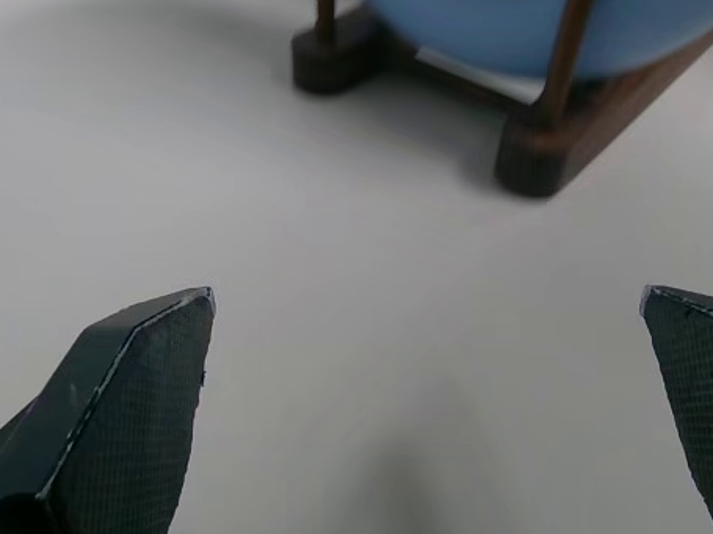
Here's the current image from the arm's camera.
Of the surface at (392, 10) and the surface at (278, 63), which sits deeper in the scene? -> surface at (278, 63)
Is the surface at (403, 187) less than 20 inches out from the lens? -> yes
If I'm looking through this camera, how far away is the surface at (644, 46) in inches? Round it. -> 7
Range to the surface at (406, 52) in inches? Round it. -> 9
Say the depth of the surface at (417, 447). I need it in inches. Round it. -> 5
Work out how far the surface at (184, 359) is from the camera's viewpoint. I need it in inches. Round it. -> 3
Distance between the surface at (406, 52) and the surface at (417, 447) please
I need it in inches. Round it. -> 6
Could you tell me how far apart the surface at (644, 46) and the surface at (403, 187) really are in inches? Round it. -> 3
